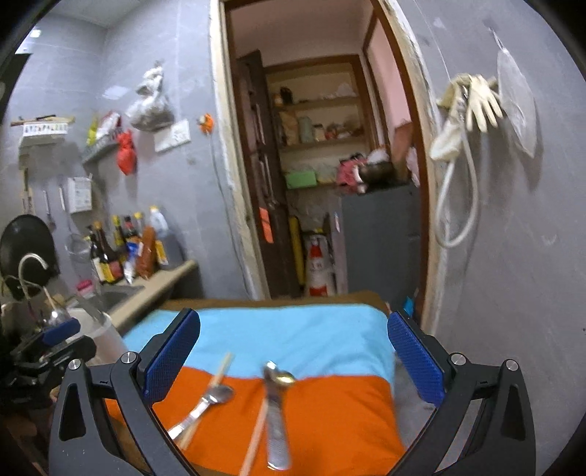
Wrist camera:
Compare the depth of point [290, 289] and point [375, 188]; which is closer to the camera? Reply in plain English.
Point [375, 188] is the nearer one.

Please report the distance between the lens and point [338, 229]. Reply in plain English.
Roughly 119.7 cm from the viewpoint.

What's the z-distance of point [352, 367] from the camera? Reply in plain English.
I'd estimate 27.4 cm.

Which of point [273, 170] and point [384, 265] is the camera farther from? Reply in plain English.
Point [273, 170], it's more distant.

